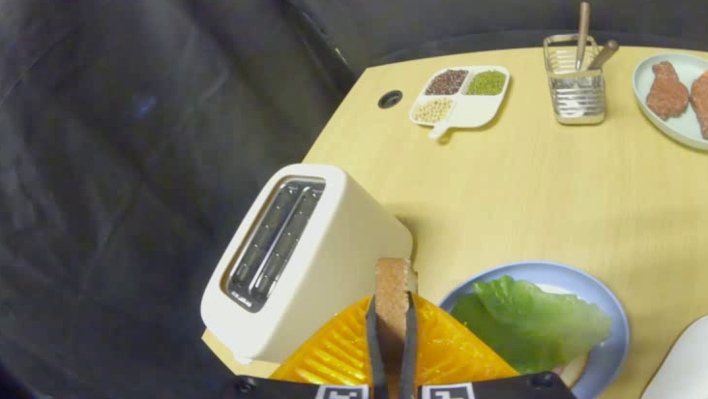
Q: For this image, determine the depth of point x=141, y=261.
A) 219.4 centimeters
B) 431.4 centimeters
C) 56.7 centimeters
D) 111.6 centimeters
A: C
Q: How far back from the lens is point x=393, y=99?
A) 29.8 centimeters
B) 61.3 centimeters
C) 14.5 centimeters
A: B
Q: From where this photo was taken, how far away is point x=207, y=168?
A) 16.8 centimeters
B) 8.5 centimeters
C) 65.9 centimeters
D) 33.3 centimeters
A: C
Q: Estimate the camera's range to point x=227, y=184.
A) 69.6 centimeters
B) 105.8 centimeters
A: A
